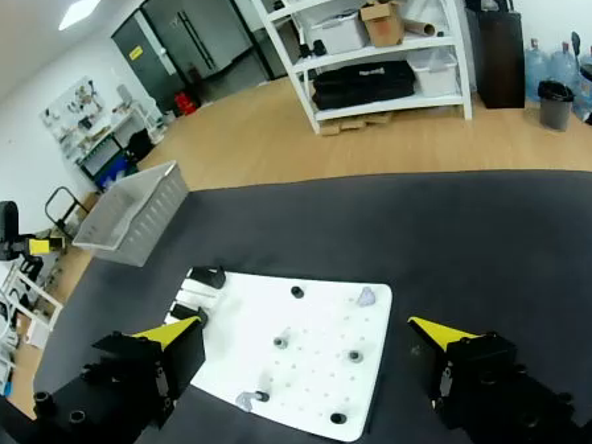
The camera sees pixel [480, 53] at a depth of 50 inches.
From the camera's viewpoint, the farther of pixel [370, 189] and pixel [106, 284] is pixel [106, 284].
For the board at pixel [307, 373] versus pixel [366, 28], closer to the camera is the board at pixel [307, 373].
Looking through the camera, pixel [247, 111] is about 121 inches away.
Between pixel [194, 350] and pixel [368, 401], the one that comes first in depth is pixel [194, 350].
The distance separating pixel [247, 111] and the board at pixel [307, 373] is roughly 127 inches.
